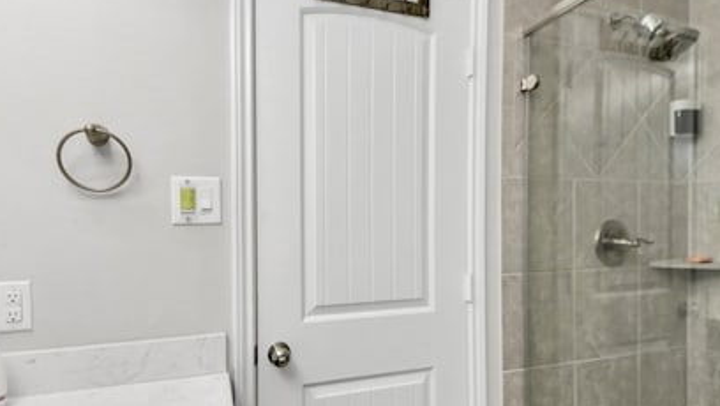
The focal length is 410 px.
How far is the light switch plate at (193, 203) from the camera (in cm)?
110.3
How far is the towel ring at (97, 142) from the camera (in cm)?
100.2
